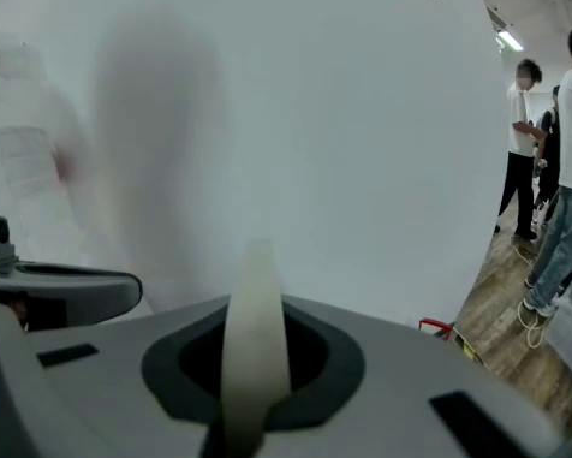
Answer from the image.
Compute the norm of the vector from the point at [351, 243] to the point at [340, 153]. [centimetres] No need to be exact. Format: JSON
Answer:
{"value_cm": 19}
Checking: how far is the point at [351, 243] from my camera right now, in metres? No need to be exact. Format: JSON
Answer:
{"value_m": 0.38}
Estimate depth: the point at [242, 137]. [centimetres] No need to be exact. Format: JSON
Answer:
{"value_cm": 25}
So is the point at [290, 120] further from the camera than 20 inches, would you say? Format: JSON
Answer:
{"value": false}
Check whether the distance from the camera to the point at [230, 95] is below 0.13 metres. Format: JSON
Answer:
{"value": false}
